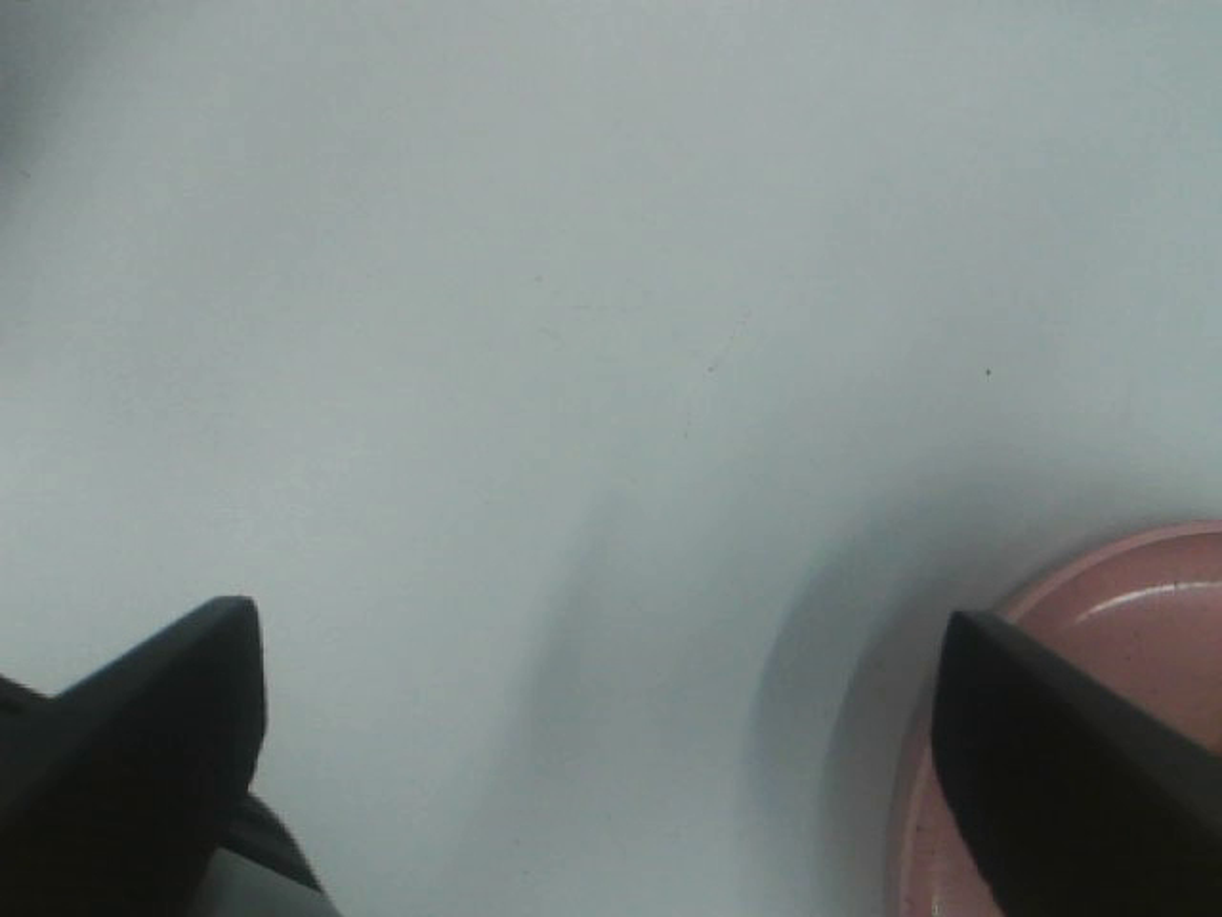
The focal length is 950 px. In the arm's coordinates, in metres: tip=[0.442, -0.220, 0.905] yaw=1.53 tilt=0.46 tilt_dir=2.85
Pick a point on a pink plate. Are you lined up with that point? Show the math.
Pink plate: at (1129, 648)
Spot straight below the gripper: (534, 574)
Gap right in the image ≈ 0.170 m
Gap up in the image ≈ -0.021 m
Image right, in the arm's axes = (cos(yaw), sin(yaw)) = (cos(1.53), sin(1.53)) = (0.041, 0.999)
Image up, in the arm's axes = (-sin(yaw), cos(yaw)) = (-0.999, 0.041)
Move = gap right × image right + gap up × image up = 0.170 × (0.041, 0.999) + (-0.021) × (-0.999, 0.041) = (0.028, 0.169) m
New position = tip + move = (0.442, -0.220) + (0.028, 0.169) = (0.470, -0.051) m
Length of the move = √(0.028² + 0.169²) = 0.171 m
Lined up (within 0.02 m)? 0.171 ≥ 0.02, so no
